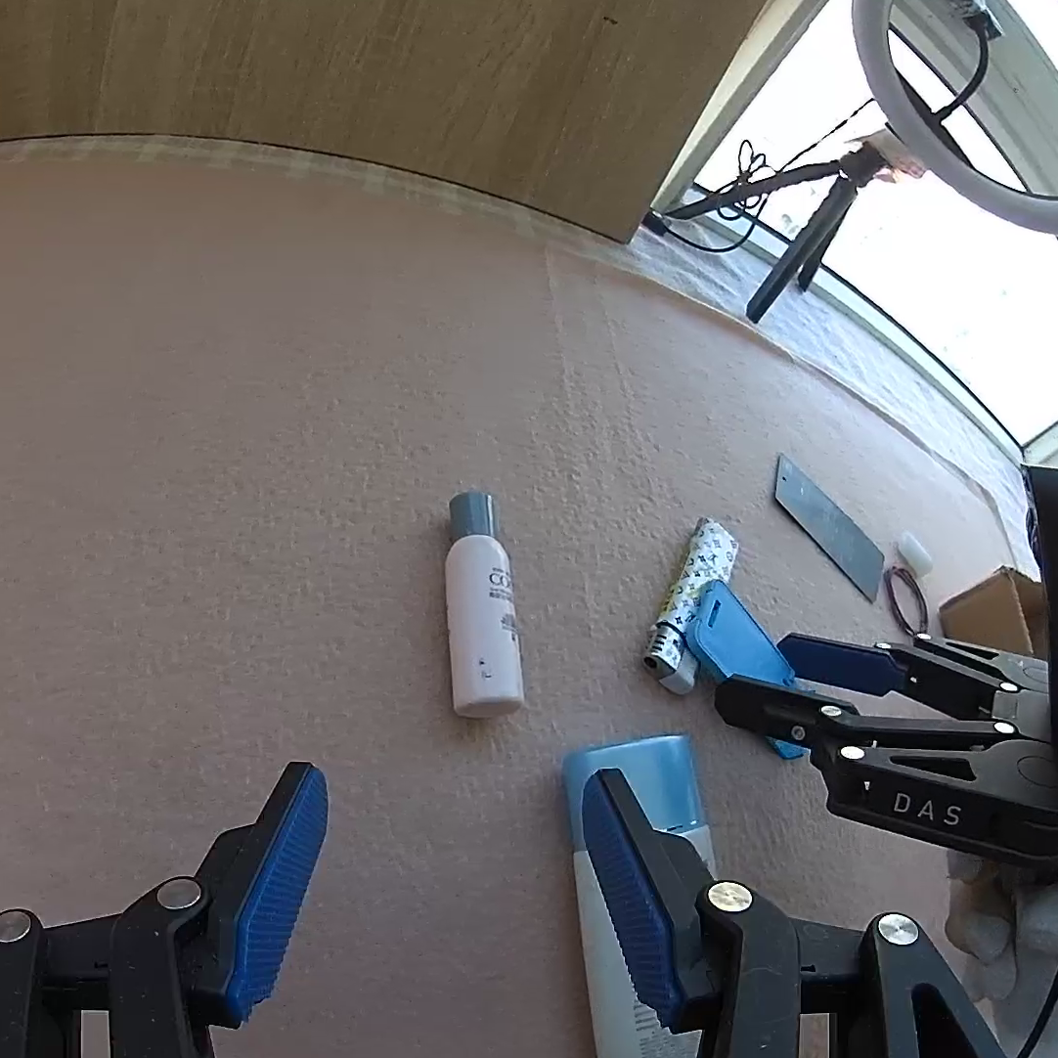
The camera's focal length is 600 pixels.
* **object width the white bottle at (481, 619):** 1.9 cm
* **nearer item, the cardboard box at (965, 619) vs the white bottle at (481, 619):** the white bottle
